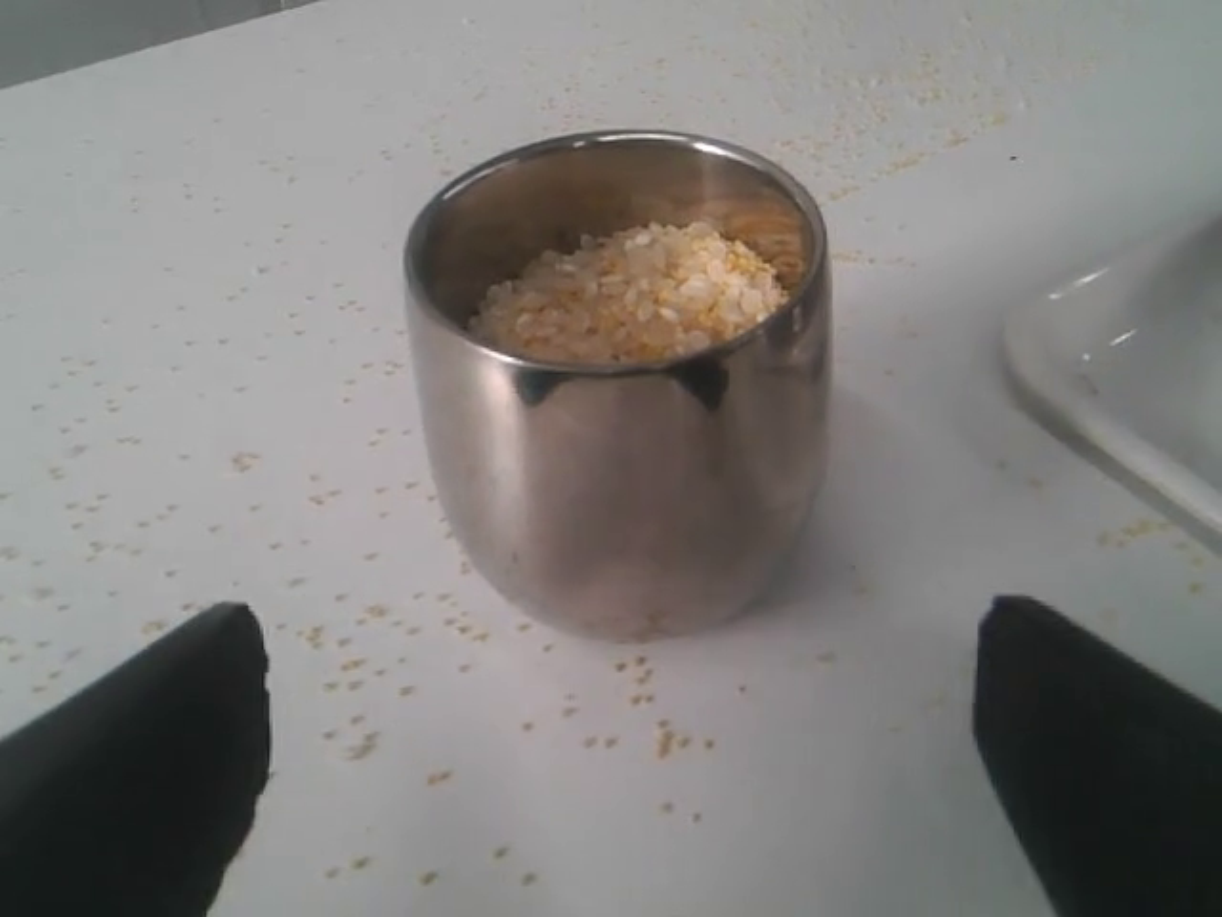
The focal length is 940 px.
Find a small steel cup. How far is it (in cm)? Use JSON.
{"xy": [631, 501], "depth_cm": 14.5}
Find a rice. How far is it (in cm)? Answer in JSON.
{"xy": [655, 291], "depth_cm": 17.5}
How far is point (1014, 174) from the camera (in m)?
0.298
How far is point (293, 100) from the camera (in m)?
0.365
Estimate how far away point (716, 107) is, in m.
0.344
